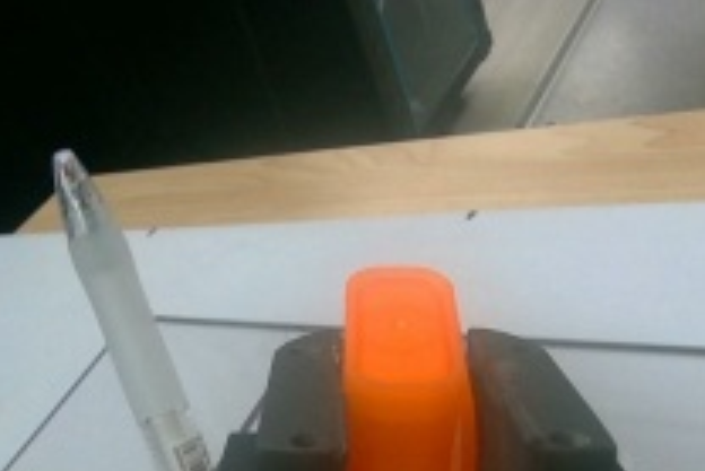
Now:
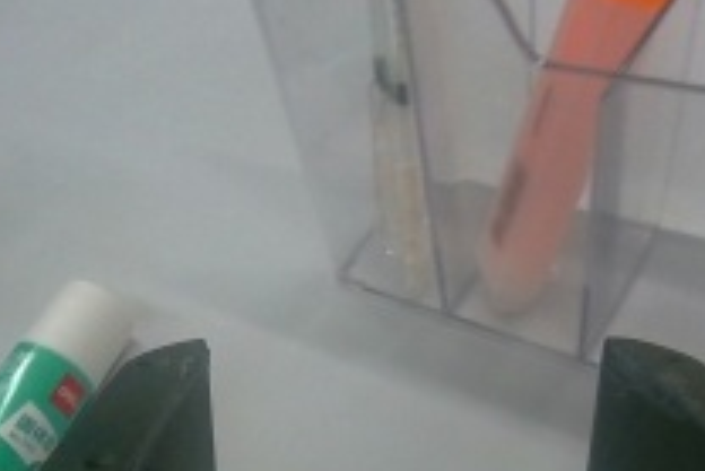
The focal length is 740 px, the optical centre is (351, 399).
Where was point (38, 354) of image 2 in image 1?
out of view
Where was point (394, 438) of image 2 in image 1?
out of view
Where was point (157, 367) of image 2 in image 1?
on the gripper
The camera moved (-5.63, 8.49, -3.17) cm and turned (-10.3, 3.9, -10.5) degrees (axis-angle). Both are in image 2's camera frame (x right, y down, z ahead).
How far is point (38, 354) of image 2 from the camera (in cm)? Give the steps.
In image 1: out of view, so can't triangulate
Depth by eye ≈ 20.7 cm
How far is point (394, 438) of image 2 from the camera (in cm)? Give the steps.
In image 1: out of view, so can't triangulate
Depth by eye ≈ 19.9 cm
